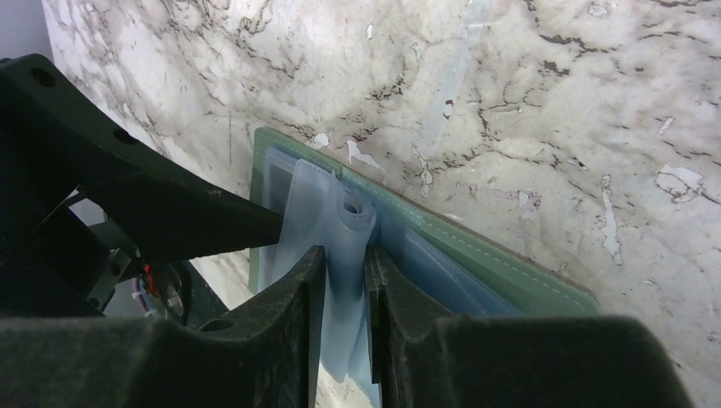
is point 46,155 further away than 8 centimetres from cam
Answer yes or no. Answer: yes
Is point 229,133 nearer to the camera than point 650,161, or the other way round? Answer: point 650,161
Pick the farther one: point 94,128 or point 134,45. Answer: point 134,45
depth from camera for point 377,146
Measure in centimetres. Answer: 14 centimetres
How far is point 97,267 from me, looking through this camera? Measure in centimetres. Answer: 17 centimetres
